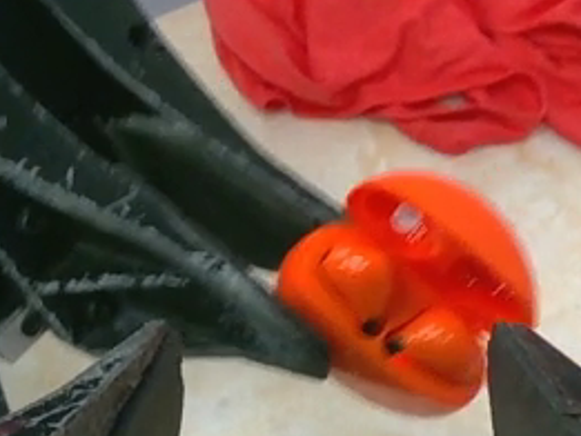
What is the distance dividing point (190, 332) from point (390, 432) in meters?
0.27

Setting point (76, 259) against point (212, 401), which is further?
point (212, 401)

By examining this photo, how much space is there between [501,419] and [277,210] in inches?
3.14

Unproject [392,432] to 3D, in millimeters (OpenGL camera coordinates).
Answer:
(52, -109, -441)

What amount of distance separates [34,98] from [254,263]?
0.218 feet

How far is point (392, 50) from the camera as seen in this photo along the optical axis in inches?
22.00

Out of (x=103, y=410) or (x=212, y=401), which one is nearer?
(x=103, y=410)

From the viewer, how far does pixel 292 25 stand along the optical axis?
0.57 meters

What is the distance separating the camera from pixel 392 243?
0.581 ft

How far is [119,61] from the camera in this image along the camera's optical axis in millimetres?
202

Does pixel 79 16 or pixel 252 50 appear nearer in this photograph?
pixel 79 16

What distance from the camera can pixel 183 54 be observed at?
2.095 ft

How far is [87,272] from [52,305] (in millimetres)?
15

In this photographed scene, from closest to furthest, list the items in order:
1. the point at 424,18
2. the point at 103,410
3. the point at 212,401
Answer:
the point at 103,410
the point at 212,401
the point at 424,18

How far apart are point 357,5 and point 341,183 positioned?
116 mm

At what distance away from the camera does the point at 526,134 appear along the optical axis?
21.31 inches

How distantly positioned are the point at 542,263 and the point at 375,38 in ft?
0.59

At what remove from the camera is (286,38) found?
568 millimetres

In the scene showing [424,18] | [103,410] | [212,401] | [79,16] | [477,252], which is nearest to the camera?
[103,410]

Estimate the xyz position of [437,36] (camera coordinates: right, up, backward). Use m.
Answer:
(0.095, 0.117, -0.559)

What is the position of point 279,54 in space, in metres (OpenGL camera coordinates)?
(-0.006, 0.105, -0.565)

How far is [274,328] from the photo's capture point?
7.20 inches

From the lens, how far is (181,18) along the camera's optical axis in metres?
0.67
